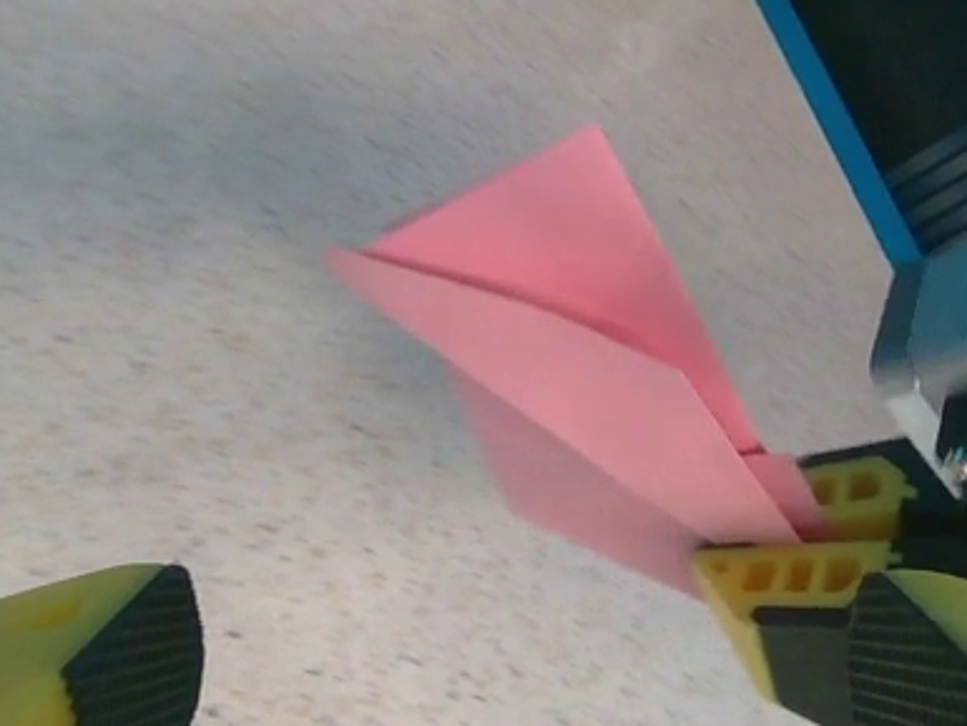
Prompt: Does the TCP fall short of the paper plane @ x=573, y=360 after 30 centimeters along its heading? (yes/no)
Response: No

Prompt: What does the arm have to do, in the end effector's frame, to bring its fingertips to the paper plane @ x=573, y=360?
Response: Right: 1.2 centimeters, down: 6.3 centimeters, forward: 14.1 centimeters

